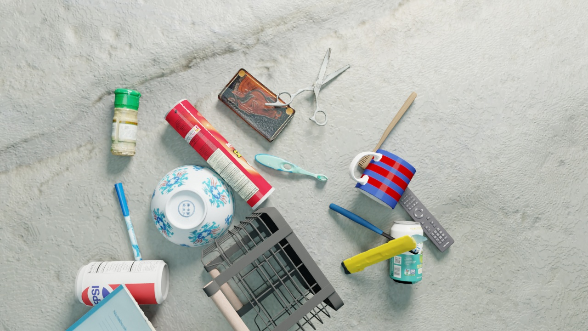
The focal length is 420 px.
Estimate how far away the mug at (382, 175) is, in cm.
70.9
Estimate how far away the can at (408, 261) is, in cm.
72.8
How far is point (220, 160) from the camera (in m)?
0.687
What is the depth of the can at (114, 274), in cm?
69.1
